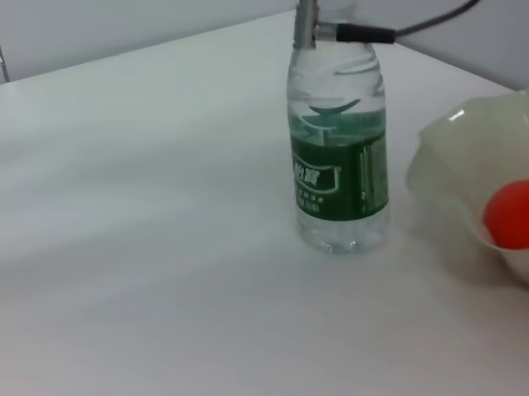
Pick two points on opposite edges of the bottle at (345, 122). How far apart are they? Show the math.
Real size ≈ 5.8 cm
Edges: (289, 125), (385, 121)
Apparent size = sqrt((385 - 289)^2 + (125 - 121)^2) = 96 px
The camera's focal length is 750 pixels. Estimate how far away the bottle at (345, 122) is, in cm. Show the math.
Depth = focal length * real size / apparent size = 750 * 5.8 / 96 = 45.3 cm
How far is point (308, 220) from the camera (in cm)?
49.0
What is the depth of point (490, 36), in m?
0.701
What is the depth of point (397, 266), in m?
0.473
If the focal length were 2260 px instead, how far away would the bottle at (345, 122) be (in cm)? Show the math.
Depth = focal length * real size / apparent size = 2260 * 5.8 / 96 = 136.5 cm
